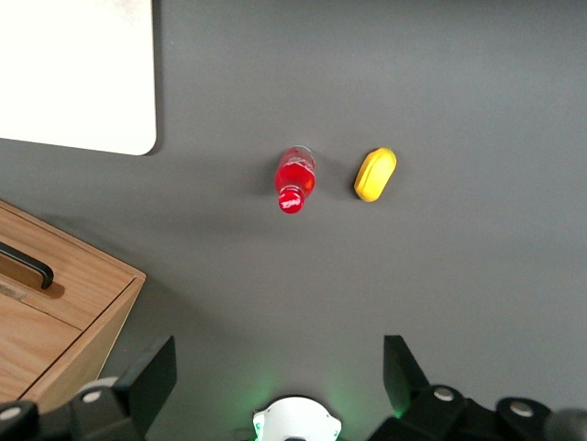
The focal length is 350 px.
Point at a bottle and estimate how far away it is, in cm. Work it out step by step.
Pixel: (294, 176)
Edges: (274, 180), (315, 180)
Span in pixels = 315 - 274 = 41 px
Real span ~ 5.1 cm
Distance from the camera = focal length * real span / span in pixels = 350 * 5.1 / 41 = 43.5 cm
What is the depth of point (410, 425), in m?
0.077
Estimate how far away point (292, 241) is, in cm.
59.7
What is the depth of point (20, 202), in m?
0.590
